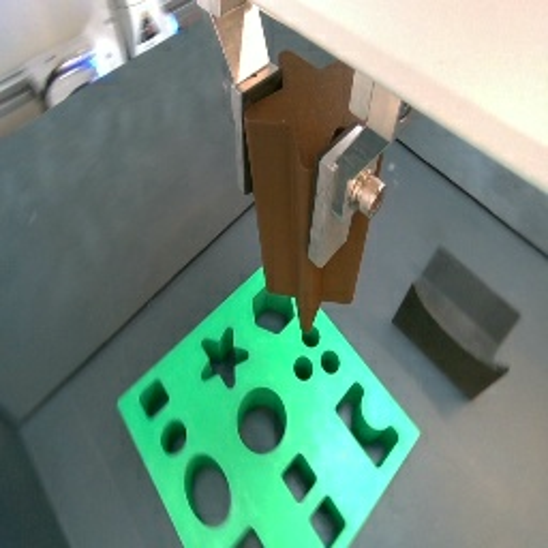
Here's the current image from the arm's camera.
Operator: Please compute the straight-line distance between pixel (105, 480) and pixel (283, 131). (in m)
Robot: About 0.368 m apart.
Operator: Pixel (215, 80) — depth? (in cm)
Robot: About 46.9 cm from the camera.
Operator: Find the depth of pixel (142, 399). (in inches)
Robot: I'd say 14.4 in.
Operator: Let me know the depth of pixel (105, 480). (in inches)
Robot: The depth is 14.5 in.
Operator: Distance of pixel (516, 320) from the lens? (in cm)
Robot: Its depth is about 44.7 cm.
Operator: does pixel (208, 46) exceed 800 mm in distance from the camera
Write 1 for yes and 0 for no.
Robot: 0
